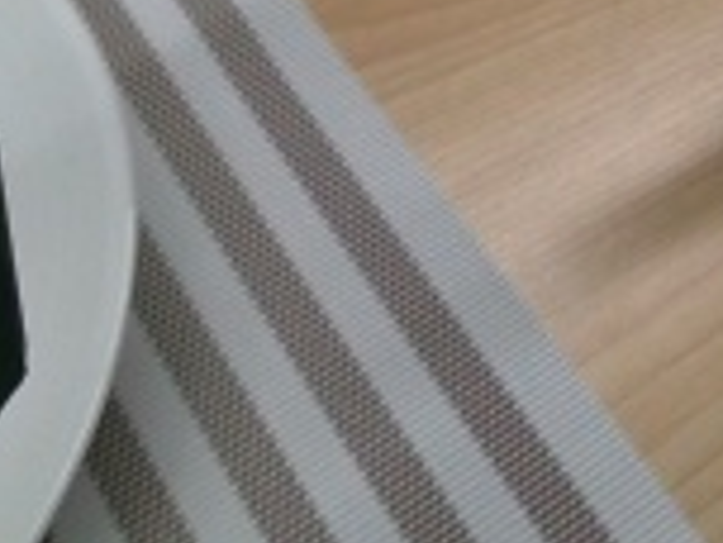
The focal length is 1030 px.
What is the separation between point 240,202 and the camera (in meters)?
0.233

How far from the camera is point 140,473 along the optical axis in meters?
0.211

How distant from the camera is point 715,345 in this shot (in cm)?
21.7

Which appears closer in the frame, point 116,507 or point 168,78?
point 116,507

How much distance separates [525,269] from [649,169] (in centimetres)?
3.9

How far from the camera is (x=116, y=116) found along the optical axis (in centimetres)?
20.0

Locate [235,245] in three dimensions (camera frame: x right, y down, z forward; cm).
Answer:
(-2.7, -0.6, 22.9)

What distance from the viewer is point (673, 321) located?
0.721 feet

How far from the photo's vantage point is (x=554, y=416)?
0.697 feet

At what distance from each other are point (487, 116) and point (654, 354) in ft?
0.220

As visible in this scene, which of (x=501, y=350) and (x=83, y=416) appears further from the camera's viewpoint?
(x=501, y=350)

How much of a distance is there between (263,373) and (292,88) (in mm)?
70

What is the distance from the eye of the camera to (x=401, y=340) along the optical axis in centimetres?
22.0

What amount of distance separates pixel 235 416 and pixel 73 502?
0.035m

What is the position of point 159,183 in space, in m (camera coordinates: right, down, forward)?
(-0.045, -0.020, 0.235)

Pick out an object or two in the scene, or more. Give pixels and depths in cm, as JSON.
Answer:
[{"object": "woven striped placemat", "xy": [368, 497], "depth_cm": 20.8}]

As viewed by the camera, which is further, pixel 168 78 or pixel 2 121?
pixel 168 78

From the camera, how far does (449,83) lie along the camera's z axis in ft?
0.800
